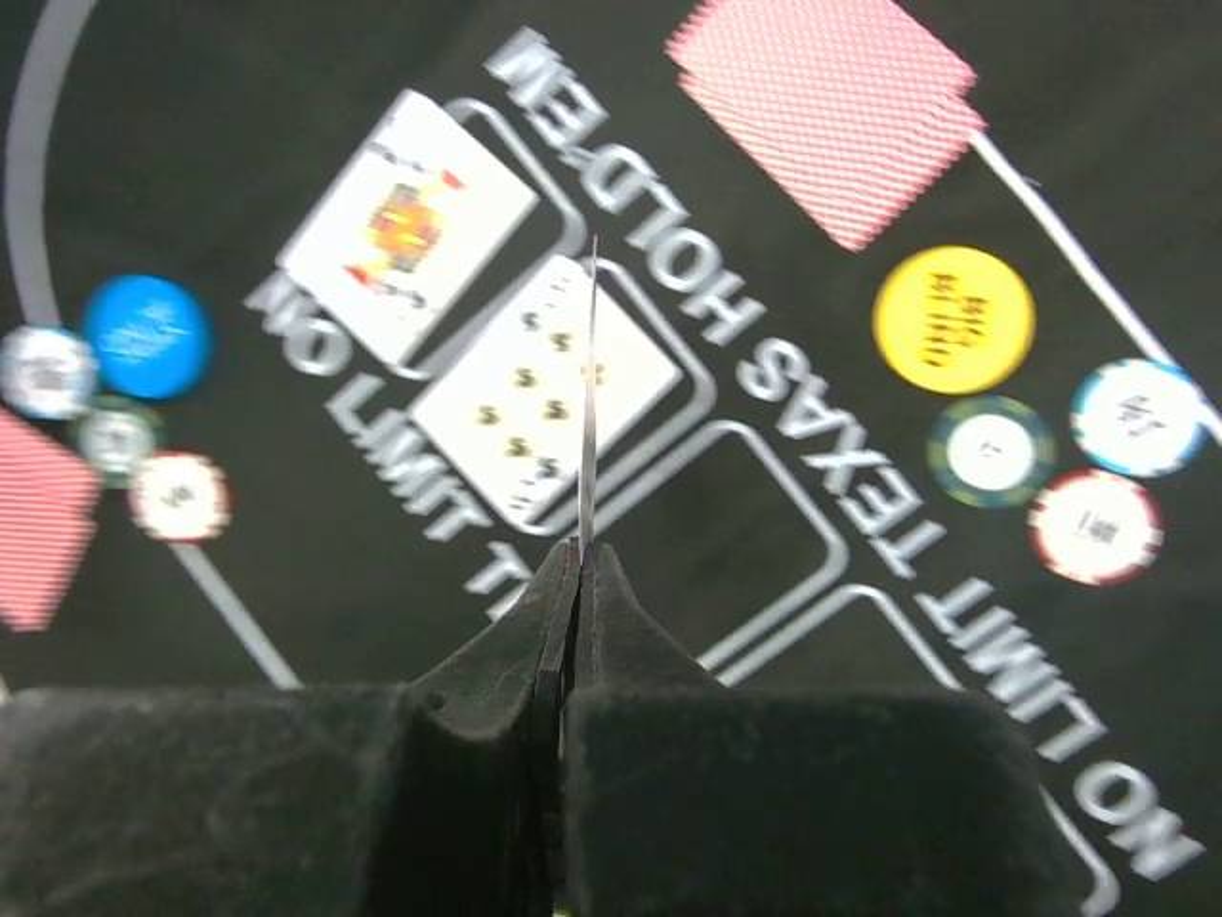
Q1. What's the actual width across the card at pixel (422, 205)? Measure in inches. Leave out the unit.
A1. 3

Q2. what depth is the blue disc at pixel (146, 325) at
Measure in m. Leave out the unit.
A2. 0.31

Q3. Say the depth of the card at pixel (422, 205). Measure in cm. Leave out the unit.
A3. 29

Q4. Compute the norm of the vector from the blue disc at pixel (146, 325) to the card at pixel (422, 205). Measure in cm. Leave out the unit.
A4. 13

